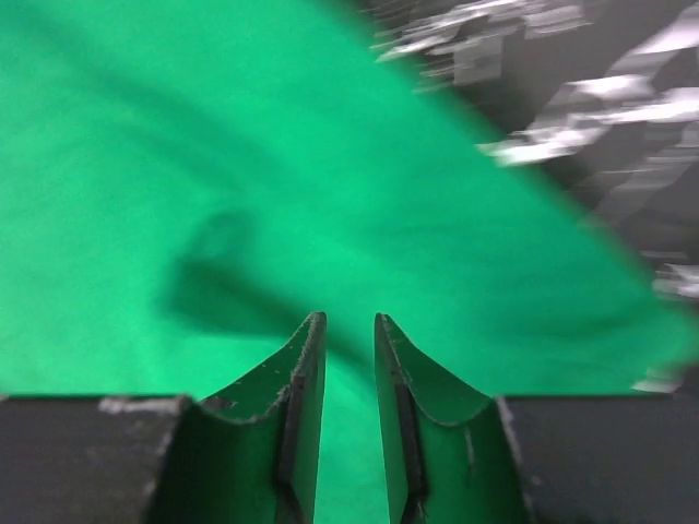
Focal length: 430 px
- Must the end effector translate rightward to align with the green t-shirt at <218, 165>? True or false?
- False.
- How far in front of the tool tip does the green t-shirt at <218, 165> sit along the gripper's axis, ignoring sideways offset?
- Estimated 10.0 cm.
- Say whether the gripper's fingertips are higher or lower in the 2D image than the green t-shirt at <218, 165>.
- The gripper's fingertips are lower in the 2D image.
